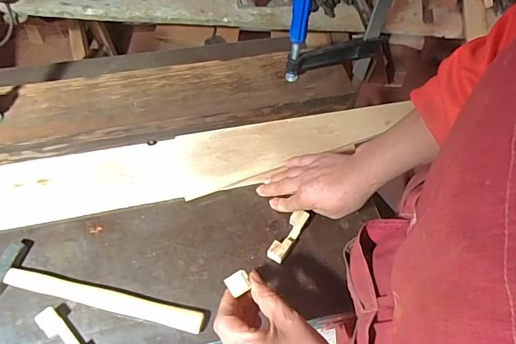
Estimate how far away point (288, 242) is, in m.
0.576
